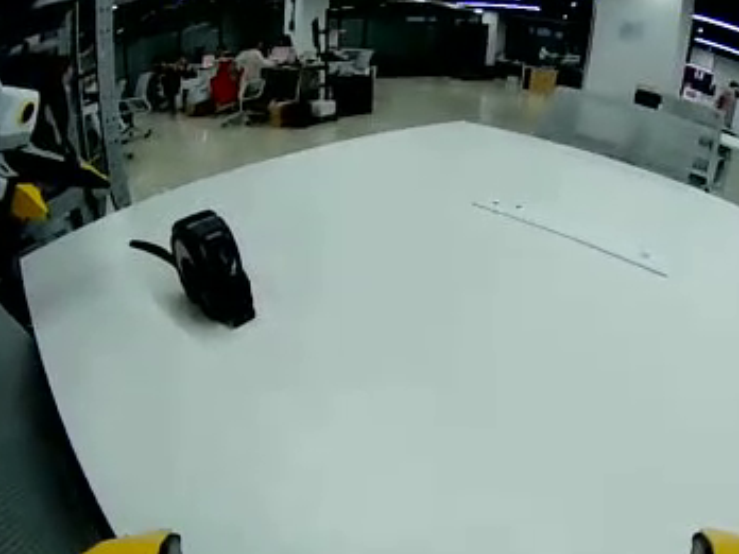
The scene depth at the surface at 548,438 is 27.3 cm.
A string stretched from the tape measure at pixel 211,264 to the surface at 236,344 would measure 7.2 cm.
Of the surface at 209,370 and the surface at 580,54, the camera is closer to the surface at 209,370.
For the surface at 676,18 versus the tape measure at pixel 211,264, the deeper object is the surface at 676,18.
Along the camera's viewing axis, the surface at 62,272 is 50.9 cm out.
From the surface at 236,347 to the surface at 548,438 it is 25.8 cm.
